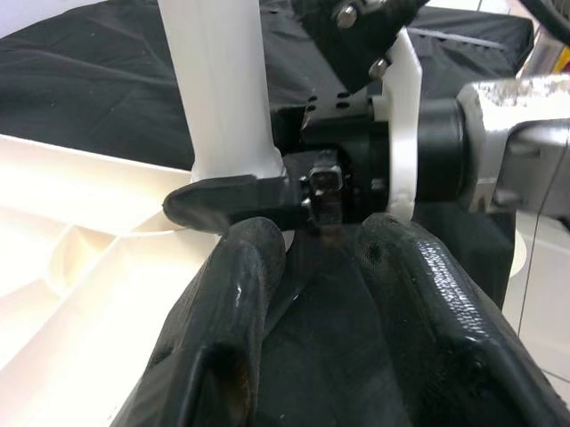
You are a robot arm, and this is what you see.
Operator: what is distance between point column 17, row 357 and the white leg @ column 218, row 88
Robot: 135 mm
Operator: The white leg @ column 218, row 88 is how far from the camera?
Robot: 143 mm
Operator: What's the depth to the tabletop @ column 71, row 258?
Robot: 185 mm
